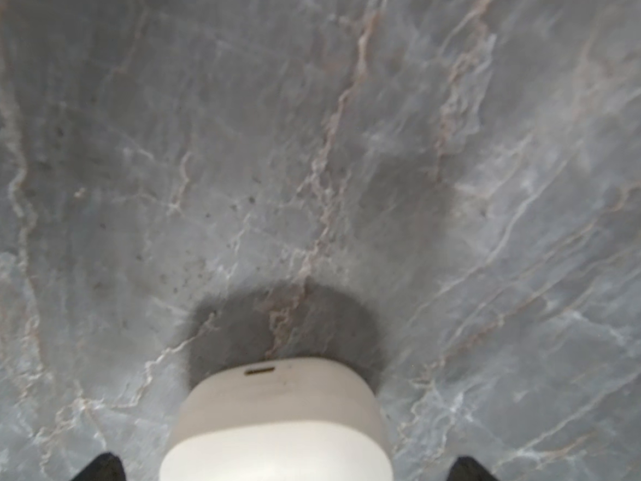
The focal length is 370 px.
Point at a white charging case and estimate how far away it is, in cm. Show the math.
Pixel: (275, 461)
Edge pixels: (163, 460), (385, 434)
Size in the image = √((385 − 163)² + (460 − 434)²) = 224 px
Real size ≈ 5.5 cm
Distance = focal length × real size / size in the image = 370 × 5.5 / 224 = 9.1 cm
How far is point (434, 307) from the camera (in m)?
0.095
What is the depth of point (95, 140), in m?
0.080
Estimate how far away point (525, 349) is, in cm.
9.9
